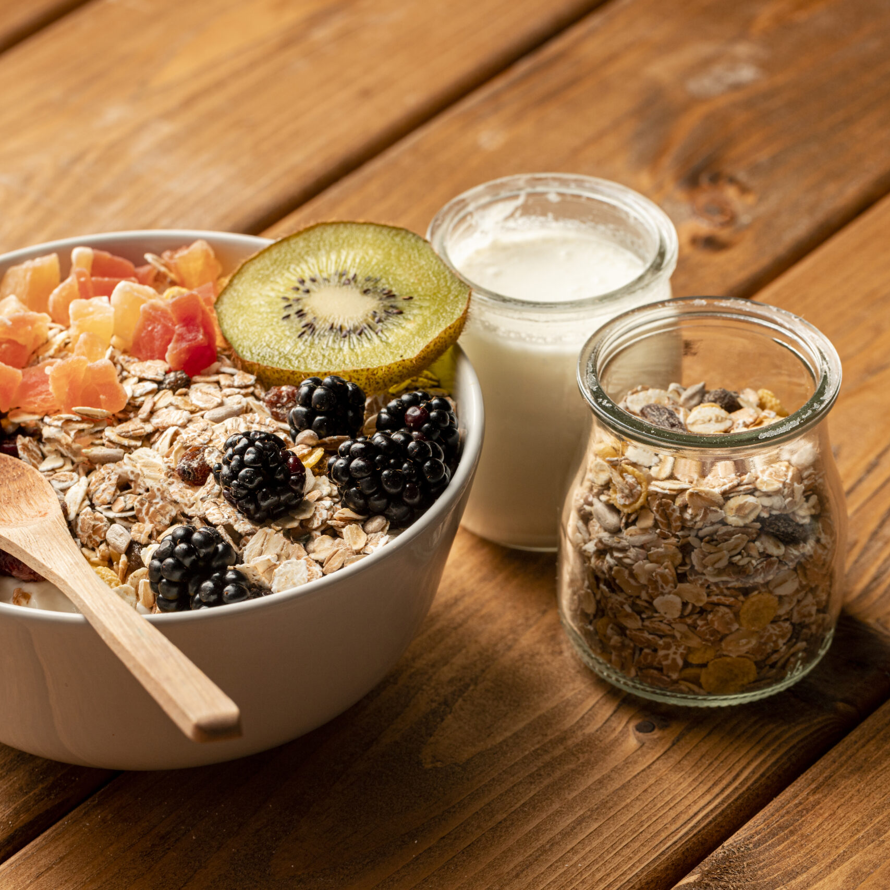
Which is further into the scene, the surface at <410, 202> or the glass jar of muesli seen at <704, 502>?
The surface at <410, 202>
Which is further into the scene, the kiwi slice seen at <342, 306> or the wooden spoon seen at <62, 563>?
The kiwi slice
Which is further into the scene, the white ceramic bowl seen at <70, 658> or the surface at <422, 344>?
The surface at <422, 344>
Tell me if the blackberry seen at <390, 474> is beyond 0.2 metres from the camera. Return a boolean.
True
